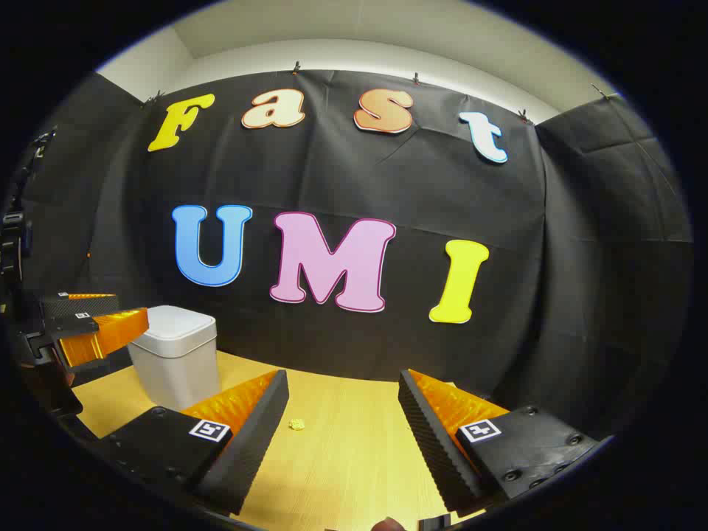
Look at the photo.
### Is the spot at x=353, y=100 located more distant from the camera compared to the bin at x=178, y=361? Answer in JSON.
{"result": true}

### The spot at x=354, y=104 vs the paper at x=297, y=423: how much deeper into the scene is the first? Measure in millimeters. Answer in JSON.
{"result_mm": 154}

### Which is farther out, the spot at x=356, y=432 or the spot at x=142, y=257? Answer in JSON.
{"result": "spot at x=142, y=257"}

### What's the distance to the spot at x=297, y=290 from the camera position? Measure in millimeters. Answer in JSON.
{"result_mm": 704}

